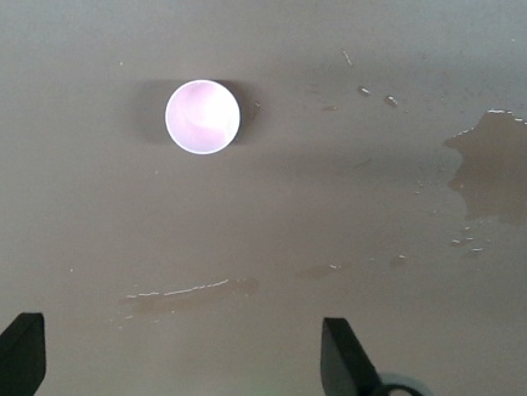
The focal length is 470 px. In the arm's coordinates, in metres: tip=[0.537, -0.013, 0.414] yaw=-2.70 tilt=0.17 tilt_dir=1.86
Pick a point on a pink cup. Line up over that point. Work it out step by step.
Pink cup: pixel (203, 111)
Spot straight below the gripper: (213, 133)
Offset right in the picture ≈ -0.012 m
Offset up in the picture ≈ 0.021 m
Picture right, in the arm's axes = (cos(yaw), sin(yaw)) = (cos(-2.70), sin(-2.70)) = (-0.904, -0.427)
Picture up, in the arm's axes = (-sin(yaw), cos(yaw)) = (0.427, -0.904)
Move = offset right * picture right + offset up * picture up = -0.012 * (-0.904, -0.427) + 0.021 * (0.427, -0.904) = (0.020, -0.014) m
New position = tip + move = (0.537, -0.013) + (0.020, -0.014) = (0.557, -0.027) m
Length of the move = sqrt(0.020^2 + (-0.014)^2) = 0.024 m
Already lined up (within 0.02 m)? 0.024 >= 0.02, so no
